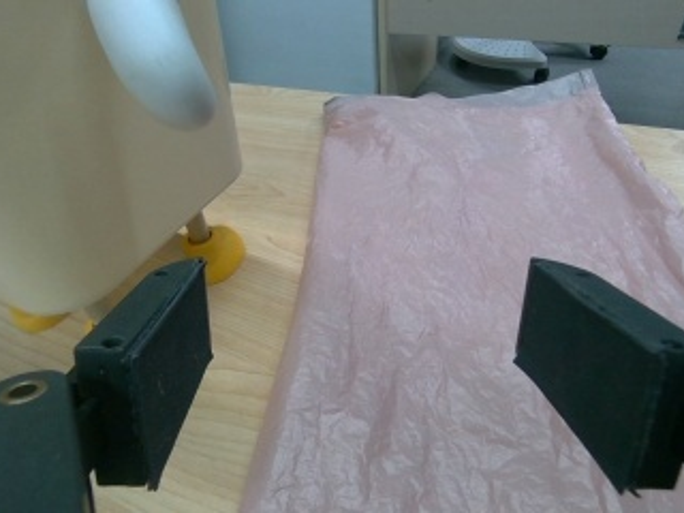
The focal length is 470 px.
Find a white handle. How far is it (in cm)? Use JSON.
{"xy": [140, 26], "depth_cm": 11.2}
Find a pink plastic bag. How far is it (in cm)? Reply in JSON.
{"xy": [479, 182], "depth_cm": 33.9}
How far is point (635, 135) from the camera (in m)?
0.383
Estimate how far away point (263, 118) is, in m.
0.475
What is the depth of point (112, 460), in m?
0.070
